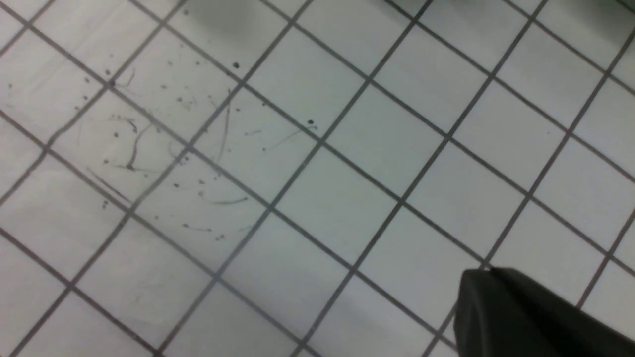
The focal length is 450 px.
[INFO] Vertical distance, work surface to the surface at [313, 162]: 0.0 cm.
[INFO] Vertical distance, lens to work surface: 21.0 cm.
